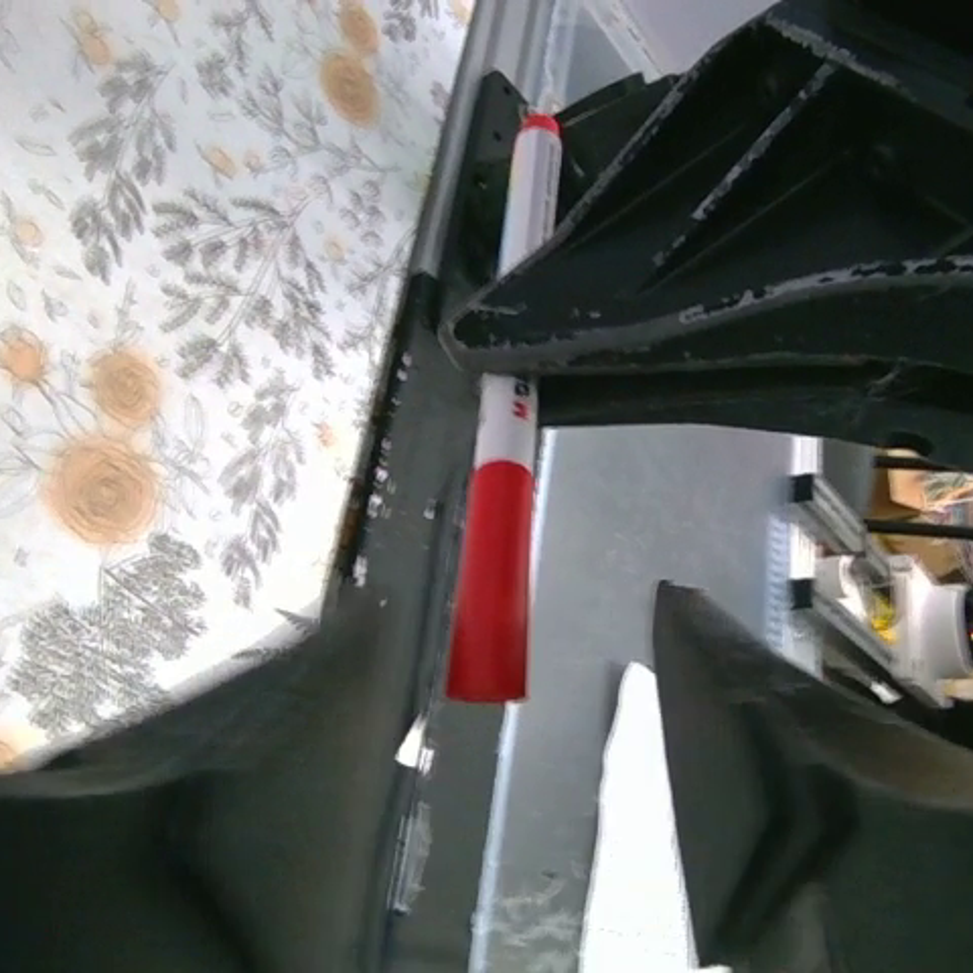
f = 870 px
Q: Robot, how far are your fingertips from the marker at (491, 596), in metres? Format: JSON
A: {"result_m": 0.016}
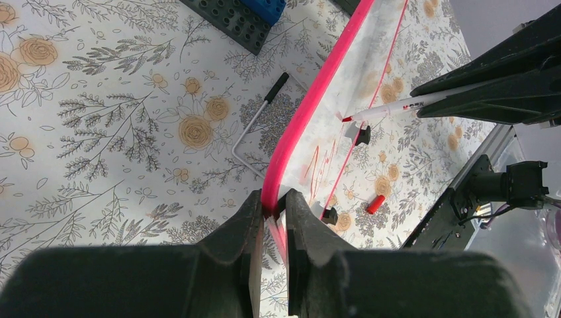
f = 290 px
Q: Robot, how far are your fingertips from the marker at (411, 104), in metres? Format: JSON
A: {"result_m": 0.131}
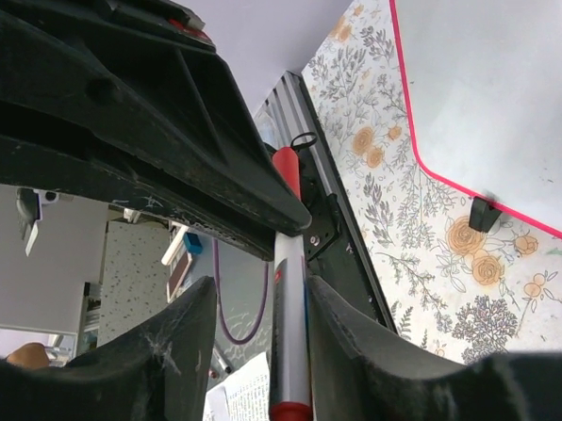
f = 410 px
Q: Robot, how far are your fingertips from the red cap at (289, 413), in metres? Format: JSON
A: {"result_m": 0.061}
